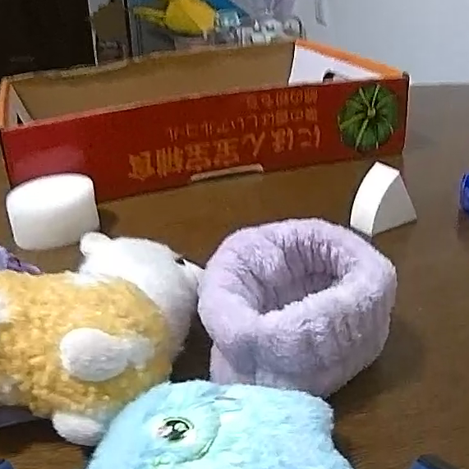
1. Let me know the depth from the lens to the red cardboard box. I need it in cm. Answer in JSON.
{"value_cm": 43}
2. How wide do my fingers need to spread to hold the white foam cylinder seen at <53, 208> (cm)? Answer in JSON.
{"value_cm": 6}
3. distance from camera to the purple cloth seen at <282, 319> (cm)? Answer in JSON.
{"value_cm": 22}
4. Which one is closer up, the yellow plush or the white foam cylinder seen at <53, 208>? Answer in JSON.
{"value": "yellow plush"}
